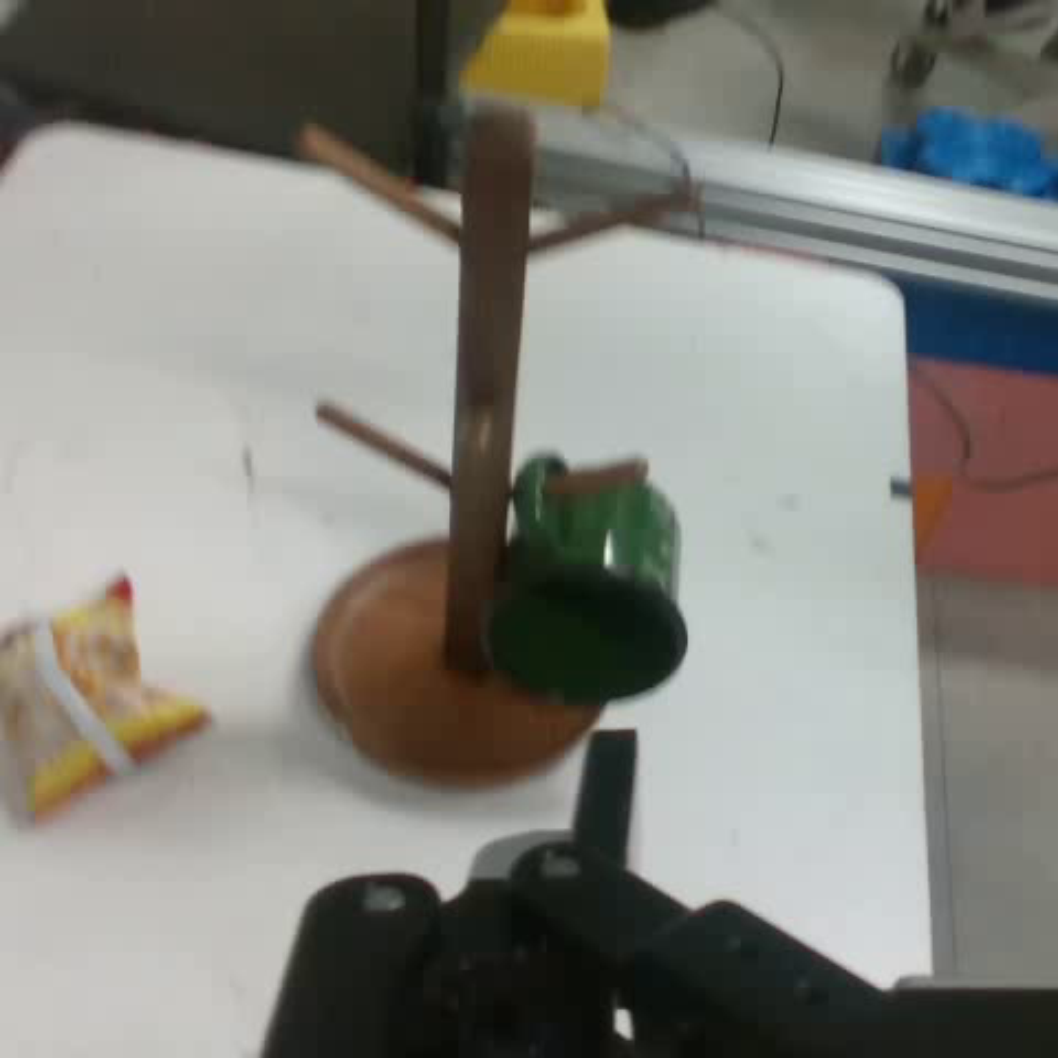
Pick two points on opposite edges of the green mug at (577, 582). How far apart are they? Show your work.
Physical size ~ 7.3 cm
Opposite edges: (504, 568), (675, 601)
Size in pixels = sqrt((675 - 504)**2 + (601 - 568)**2) = 174 px
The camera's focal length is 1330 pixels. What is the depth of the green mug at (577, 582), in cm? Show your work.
Distance from the camera = focal length * physical size / size in pixels = 1330 * 7.3 / 174 = 55.8 cm
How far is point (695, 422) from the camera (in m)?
0.81
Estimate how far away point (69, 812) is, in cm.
58.3
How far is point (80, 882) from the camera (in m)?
0.56
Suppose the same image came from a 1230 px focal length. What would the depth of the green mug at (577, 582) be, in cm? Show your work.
Distance from the camera = focal length * physical size / size in pixels = 1230 * 7.3 / 174 = 51.6 cm
